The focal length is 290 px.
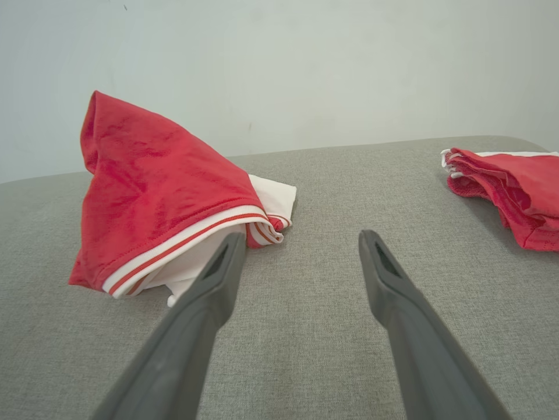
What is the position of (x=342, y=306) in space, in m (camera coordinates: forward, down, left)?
(0.198, 0.070, -0.046)

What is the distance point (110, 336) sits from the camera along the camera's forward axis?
214mm

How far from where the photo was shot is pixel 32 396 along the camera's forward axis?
189 mm

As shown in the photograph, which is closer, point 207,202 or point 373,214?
point 207,202

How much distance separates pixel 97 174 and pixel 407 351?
0.235m

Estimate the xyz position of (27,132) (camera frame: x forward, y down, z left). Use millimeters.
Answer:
(712, -178, 586)

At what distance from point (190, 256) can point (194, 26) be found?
0.506m

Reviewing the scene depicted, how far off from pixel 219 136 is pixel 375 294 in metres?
0.628

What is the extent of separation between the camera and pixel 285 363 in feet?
0.570

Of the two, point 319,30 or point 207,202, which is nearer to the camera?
point 207,202

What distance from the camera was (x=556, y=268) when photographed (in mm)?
187

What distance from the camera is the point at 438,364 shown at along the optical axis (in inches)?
2.21

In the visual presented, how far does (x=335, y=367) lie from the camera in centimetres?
16.6

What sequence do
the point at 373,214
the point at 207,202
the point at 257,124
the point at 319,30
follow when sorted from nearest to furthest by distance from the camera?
1. the point at 207,202
2. the point at 373,214
3. the point at 319,30
4. the point at 257,124

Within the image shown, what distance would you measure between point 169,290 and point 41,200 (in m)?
0.326

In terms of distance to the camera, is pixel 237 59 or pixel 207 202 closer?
pixel 207 202

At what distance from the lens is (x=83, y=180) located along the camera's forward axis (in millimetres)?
476

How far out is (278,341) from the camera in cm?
18.6

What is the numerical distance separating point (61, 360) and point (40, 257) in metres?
0.142

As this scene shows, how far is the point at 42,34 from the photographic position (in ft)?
1.975

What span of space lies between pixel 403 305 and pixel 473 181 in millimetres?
249

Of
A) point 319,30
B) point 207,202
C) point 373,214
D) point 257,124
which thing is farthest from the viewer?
point 257,124

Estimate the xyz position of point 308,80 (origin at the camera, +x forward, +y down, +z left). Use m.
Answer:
(0.580, -0.259, -0.060)
